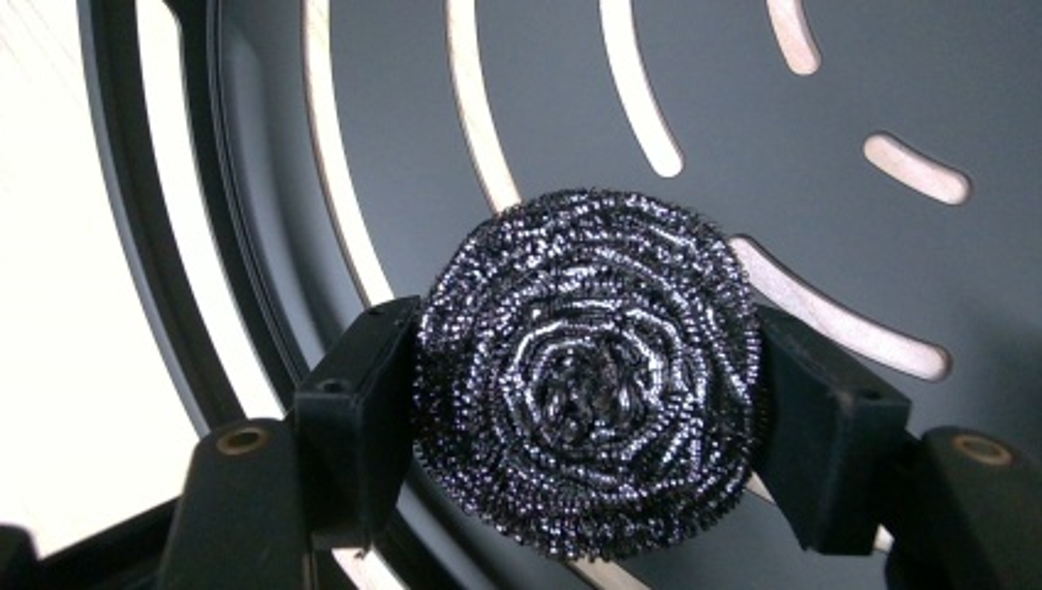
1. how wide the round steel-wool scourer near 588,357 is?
about 1.8 in
